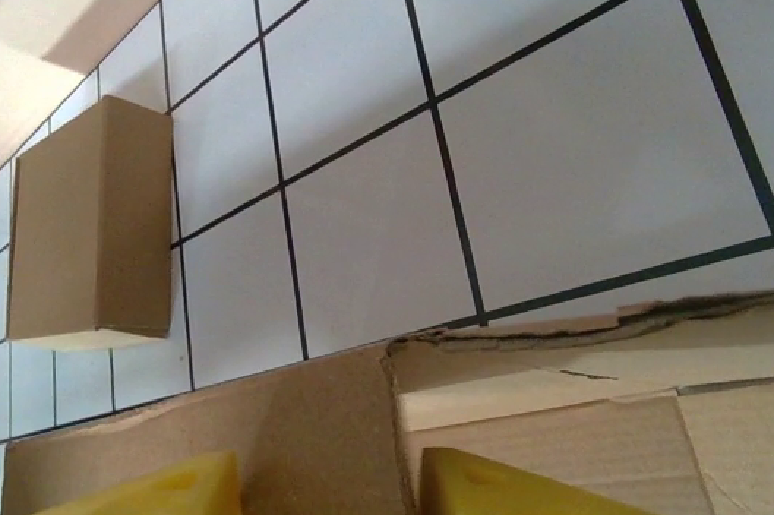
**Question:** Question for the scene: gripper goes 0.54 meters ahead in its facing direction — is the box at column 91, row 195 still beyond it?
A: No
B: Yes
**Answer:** A

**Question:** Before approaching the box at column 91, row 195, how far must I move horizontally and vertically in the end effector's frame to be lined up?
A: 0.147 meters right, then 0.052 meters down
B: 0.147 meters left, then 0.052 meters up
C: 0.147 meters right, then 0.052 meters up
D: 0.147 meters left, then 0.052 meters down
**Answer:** D

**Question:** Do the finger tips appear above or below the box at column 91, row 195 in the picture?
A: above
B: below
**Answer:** B

